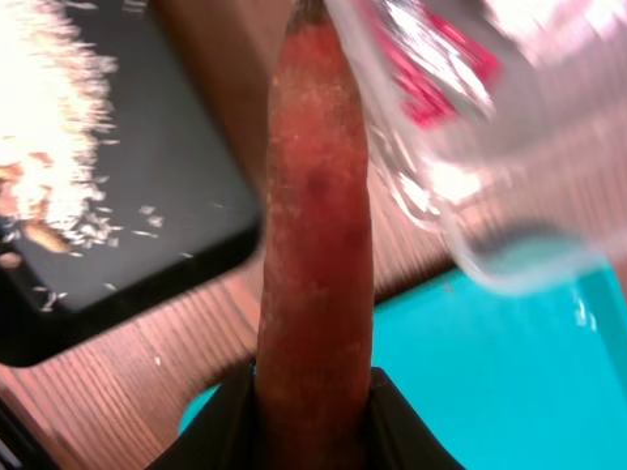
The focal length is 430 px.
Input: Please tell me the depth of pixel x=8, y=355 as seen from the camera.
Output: 24.3 centimeters.
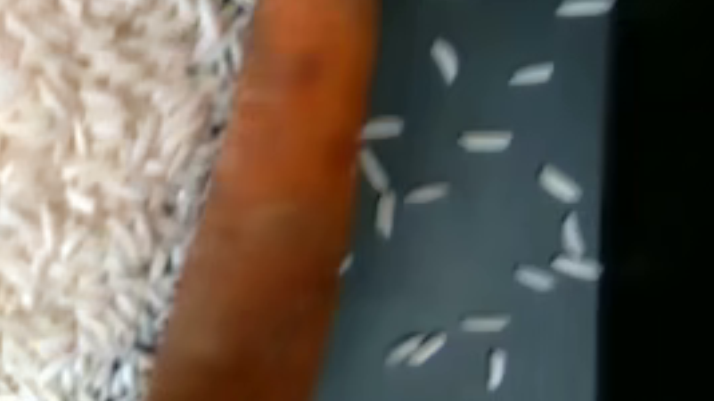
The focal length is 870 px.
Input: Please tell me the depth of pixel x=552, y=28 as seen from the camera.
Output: 12.8 centimeters.
